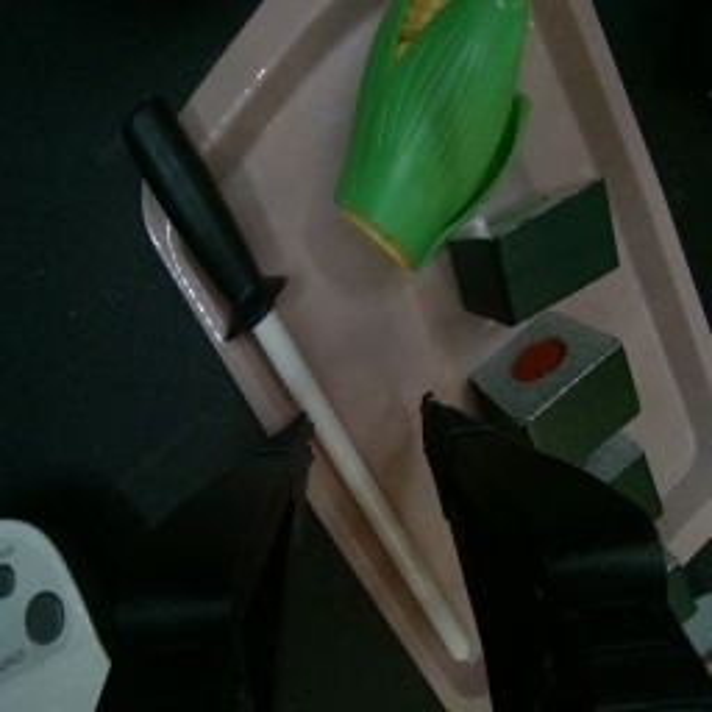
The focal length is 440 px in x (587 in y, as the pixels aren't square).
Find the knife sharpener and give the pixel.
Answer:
(315,404)

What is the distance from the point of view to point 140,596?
69 mm

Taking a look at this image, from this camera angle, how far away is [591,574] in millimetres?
72

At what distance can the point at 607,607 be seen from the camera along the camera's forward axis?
0.235ft
